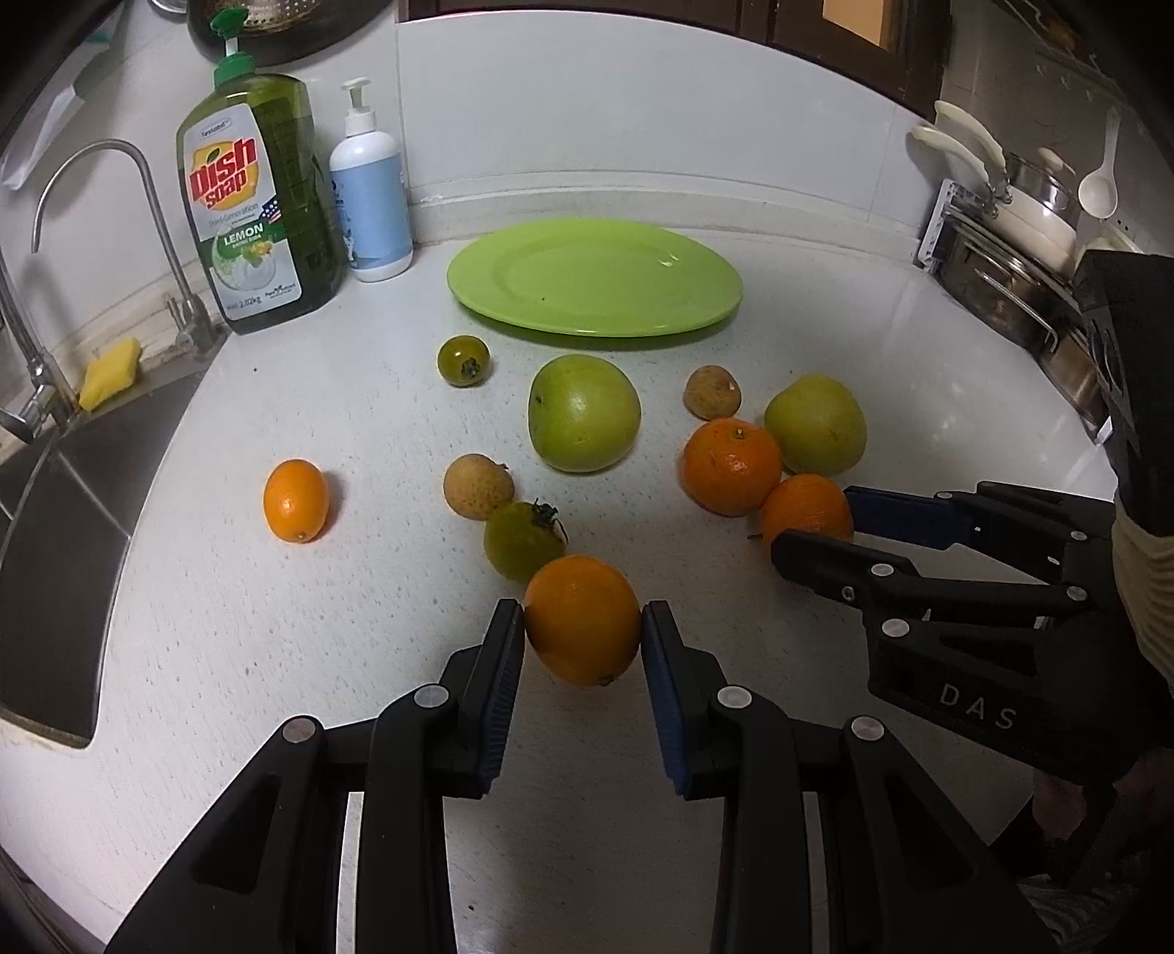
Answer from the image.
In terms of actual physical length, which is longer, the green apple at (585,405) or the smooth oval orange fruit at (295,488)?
green apple
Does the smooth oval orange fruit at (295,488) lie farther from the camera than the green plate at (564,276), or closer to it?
closer
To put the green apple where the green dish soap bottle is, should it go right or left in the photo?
left
